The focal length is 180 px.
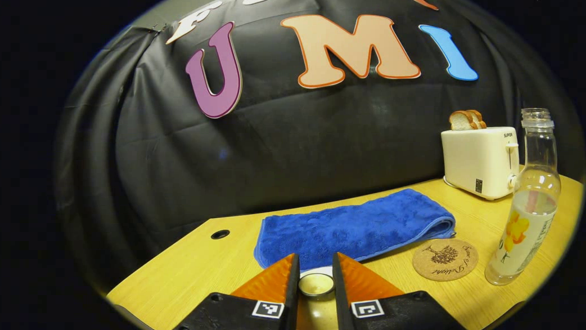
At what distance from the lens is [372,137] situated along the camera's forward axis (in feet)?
1.357

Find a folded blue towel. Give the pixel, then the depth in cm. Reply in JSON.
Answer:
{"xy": [351, 230], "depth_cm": 23.2}

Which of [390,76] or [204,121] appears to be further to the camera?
[204,121]

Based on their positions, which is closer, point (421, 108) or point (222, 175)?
point (421, 108)

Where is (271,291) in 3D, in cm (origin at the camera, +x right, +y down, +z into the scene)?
(-1.6, 8.5, 8.3)

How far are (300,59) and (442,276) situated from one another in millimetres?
565

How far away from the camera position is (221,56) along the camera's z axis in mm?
360

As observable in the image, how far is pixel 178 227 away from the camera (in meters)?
0.523

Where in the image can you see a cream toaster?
(480, 161)

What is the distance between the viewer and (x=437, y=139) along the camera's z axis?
37.5cm

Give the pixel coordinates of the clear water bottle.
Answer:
(525,218)

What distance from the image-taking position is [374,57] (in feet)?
1.224

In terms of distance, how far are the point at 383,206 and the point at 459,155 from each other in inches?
9.66

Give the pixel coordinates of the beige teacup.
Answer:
(317, 323)

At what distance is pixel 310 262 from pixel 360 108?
395 millimetres

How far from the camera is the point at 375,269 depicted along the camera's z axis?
16.4cm

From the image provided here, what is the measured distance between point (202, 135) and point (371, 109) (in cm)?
47.4

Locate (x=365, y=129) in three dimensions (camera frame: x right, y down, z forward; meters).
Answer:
(0.178, -0.102, 0.413)

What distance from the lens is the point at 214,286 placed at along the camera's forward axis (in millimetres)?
188

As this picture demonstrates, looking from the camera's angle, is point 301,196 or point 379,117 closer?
point 379,117

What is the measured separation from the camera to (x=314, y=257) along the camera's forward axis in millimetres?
204

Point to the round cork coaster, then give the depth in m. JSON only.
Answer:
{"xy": [445, 259], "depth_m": 0.124}
